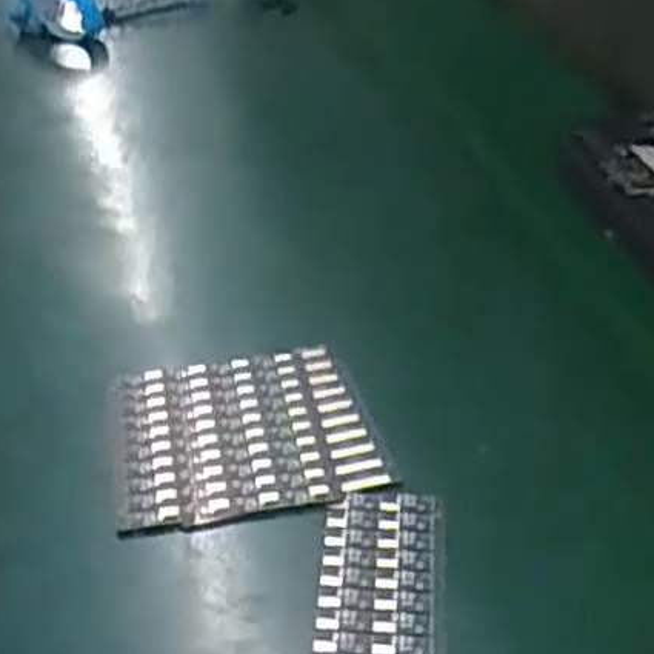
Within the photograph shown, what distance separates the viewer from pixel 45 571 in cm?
40.5

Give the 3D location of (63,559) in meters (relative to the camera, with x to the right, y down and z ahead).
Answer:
(-0.100, 0.089, 0.407)

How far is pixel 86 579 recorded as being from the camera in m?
0.408

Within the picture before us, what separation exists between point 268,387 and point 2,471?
119 millimetres

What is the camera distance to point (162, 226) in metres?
1.208

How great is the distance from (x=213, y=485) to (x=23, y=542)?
0.076 metres

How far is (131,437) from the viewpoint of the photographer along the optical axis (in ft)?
1.488

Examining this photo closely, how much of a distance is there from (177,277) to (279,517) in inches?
33.75

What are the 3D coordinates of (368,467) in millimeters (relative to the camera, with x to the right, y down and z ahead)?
(16, 55, 431)

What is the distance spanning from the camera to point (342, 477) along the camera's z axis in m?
0.427

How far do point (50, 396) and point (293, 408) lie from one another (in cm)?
11.1

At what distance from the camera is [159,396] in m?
0.478

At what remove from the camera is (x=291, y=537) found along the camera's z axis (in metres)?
0.420

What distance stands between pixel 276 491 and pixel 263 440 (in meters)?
0.033

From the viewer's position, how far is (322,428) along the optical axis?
45.6 centimetres

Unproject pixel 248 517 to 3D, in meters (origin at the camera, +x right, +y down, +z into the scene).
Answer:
(-0.030, 0.074, 0.417)

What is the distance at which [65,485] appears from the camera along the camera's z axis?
0.429 m
